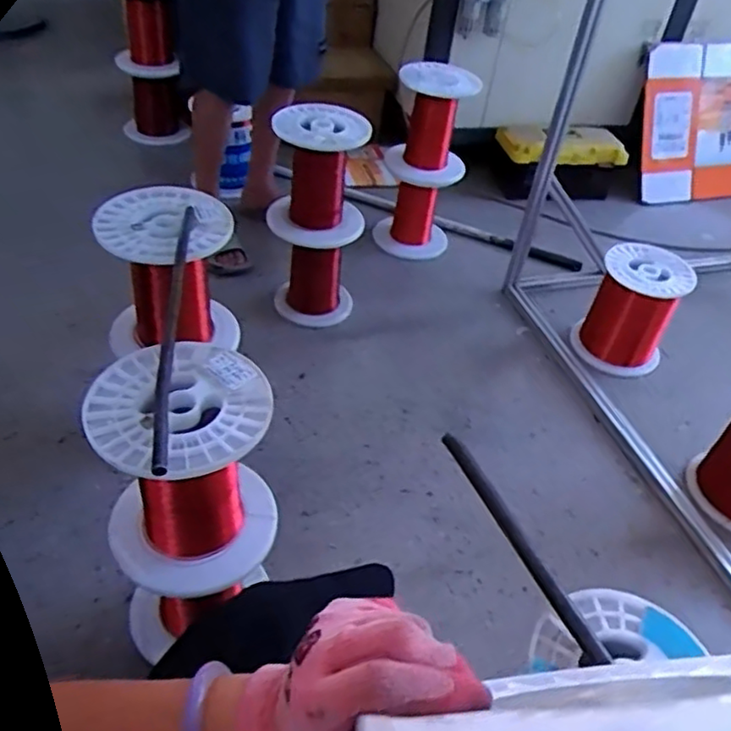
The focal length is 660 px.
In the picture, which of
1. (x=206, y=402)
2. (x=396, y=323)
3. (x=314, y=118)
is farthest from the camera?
(x=396, y=323)

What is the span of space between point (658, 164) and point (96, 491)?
1.906 m

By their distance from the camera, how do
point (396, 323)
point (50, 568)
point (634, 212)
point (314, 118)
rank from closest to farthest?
point (50, 568), point (314, 118), point (396, 323), point (634, 212)

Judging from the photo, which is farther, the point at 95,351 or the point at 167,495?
the point at 95,351

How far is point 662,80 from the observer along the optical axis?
6.864 ft

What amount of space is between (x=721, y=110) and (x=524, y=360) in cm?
128.6

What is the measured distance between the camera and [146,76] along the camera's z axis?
2.089 metres

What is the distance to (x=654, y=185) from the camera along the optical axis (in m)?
2.133

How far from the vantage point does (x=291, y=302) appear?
1552 millimetres

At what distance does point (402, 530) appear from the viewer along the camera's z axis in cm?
114.7

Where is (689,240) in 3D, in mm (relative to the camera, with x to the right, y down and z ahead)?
(988, -381, 2012)

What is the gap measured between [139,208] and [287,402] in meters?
0.504

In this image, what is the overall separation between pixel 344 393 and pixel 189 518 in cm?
65.3

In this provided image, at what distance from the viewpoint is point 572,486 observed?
50.02 inches

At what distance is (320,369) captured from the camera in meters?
1.475

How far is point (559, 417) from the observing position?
1441mm

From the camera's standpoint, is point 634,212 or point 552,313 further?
point 634,212

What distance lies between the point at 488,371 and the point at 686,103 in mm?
1238

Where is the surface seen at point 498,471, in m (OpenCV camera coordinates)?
(0.259, 0.206, 1.279)

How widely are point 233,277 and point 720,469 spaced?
1181 millimetres

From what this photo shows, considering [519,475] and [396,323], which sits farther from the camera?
[396,323]

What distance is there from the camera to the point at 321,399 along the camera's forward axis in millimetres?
1412

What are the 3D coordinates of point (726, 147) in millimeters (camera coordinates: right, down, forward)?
(1226, -740, 2239)
